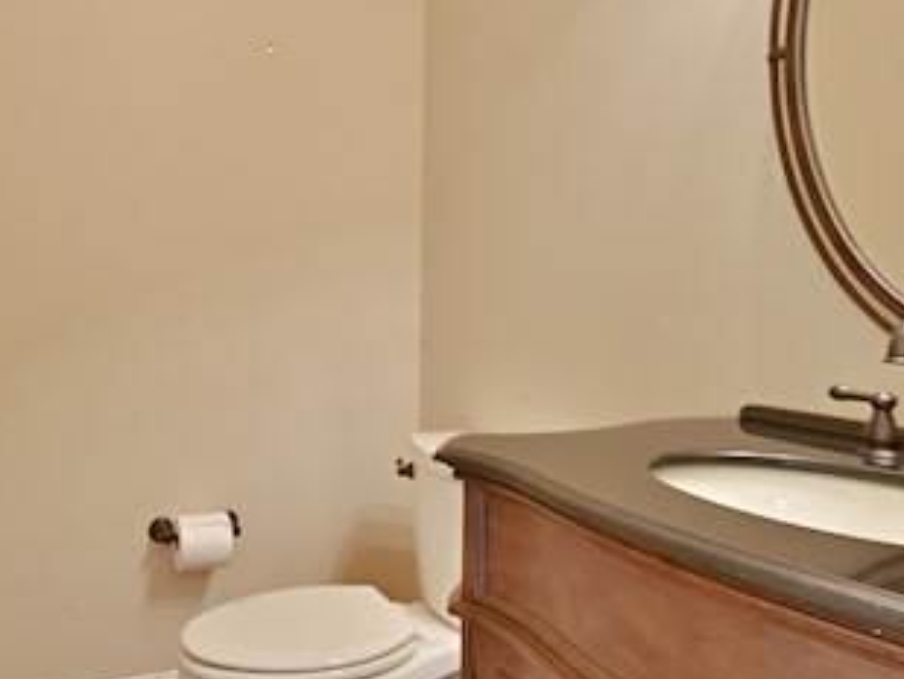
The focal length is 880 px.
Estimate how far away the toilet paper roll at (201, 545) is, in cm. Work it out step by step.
Edges: (174, 545), (236, 545)
Physical span ≈ 14.6 cm
Apparent span = 236 − 174 = 62 px
Depth = focal length × physical span ÷ apparent span = 880 × 14.6 ÷ 62 = 207.2 cm
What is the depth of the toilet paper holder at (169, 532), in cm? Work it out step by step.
Edges: (148, 531), (240, 523)
Physical span ≈ 21.9 cm
Apparent span = √((240 − 148)² + (531 − 523)²) = 92 px
Depth = focal length × physical span ÷ apparent span = 880 × 21.9 ÷ 92 = 209.5 cm
